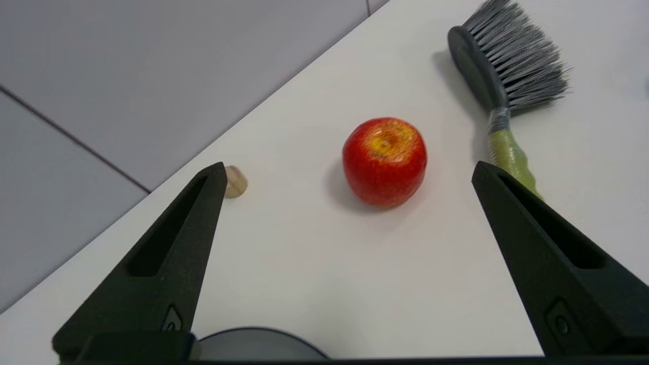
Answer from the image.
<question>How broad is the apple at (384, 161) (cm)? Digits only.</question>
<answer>7.4</answer>
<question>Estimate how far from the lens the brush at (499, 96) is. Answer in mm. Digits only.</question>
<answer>318</answer>
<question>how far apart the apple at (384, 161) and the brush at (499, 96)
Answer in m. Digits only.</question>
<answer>0.143</answer>
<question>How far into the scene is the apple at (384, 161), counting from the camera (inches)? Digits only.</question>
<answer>10.9</answer>
